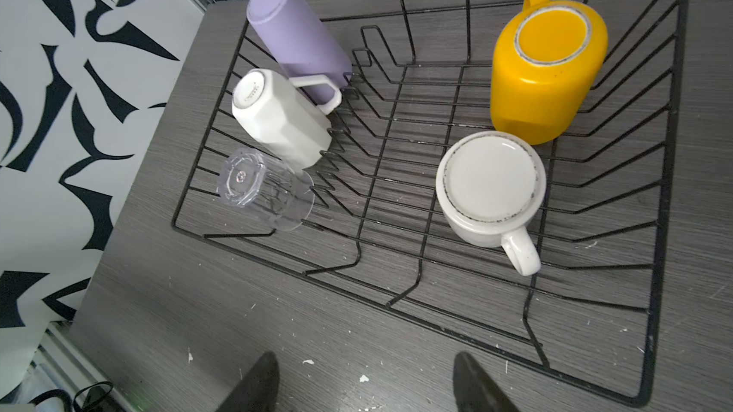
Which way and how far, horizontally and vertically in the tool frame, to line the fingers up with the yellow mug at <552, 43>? Right 139 mm, up 90 mm
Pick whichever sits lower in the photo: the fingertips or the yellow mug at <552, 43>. The fingertips
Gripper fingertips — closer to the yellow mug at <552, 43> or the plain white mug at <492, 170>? The plain white mug
